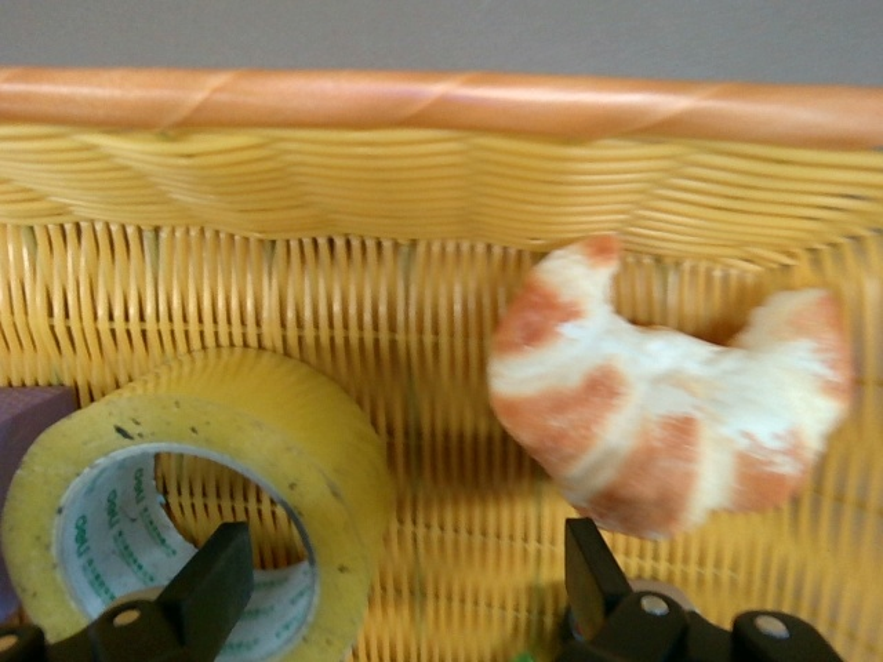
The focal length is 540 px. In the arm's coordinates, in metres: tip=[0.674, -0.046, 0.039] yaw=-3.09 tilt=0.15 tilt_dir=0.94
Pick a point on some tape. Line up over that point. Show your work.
Tape: at (90, 537)
Spot straight below the gripper: (423, 472)
Offset right in the image ≈ -0.109 m
Offset up in the image ≈ -0.009 m
Image right, in the arm's axes = (cos(yaw), sin(yaw)) = (cos(-3.09), sin(-3.09)) = (-0.999, -0.052)
Image up, in the arm's axes = (-sin(yaw), cos(yaw)) = (0.052, -0.999)
Move = offset right * image right + offset up * image up = -0.109 * (-0.999, -0.052) + (-0.009) * (0.052, -0.999) = (0.108, 0.015) m
New position = tip + move = (0.674, -0.046) + (0.108, 0.015) = (0.782, -0.031) m
Length of the move = sqrt(0.108^2 + 0.015^2) = 0.109 m
Lined up before moving (within 0.02 m)? 0.109 >= 0.02, so no
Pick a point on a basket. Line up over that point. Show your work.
Basket: at (348, 221)
Spot straight below the gripper: (423, 472)
Offset right in the image ≈ -0.018 m
Offset up in the image ≈ 0.092 m
Image right, in the arm's axes = (cos(yaw), sin(yaw)) = (cos(-3.09), sin(-3.09)) = (-0.999, -0.052)
Image up, in the arm's axes = (-sin(yaw), cos(yaw)) = (0.052, -0.999)
Move = offset right * image right + offset up * image up = -0.018 * (-0.999, -0.052) + 0.092 * (0.052, -0.999) = (0.023, -0.091) m
New position = tip + move = (0.674, -0.046) + (0.023, -0.091) = (0.697, -0.137) m
Length of the move = sqrt(0.023^2 + (-0.091)^2) = 0.094 m
Lined up before moving (within 0.02 m)? 0.094 >= 0.02, so no
